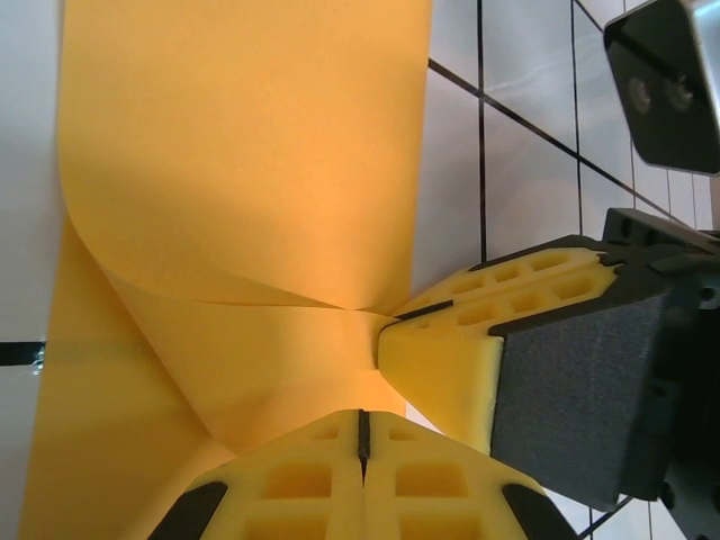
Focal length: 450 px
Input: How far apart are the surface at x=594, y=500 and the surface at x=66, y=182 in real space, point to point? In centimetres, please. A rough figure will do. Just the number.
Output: 14
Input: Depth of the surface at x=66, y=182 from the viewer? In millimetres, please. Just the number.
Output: 82
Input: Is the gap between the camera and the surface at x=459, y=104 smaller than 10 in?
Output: yes
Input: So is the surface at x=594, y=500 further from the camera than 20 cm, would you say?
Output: no
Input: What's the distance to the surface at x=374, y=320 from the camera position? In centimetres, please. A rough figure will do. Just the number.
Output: 13
